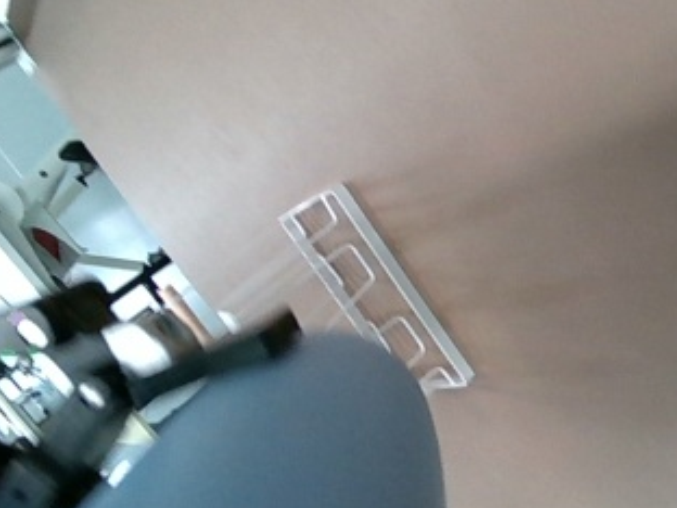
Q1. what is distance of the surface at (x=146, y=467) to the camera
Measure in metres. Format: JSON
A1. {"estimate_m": 0.159}

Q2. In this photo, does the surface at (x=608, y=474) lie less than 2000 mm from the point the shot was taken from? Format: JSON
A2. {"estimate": true}

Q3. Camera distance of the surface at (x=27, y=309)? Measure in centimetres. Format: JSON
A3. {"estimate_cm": 24.5}

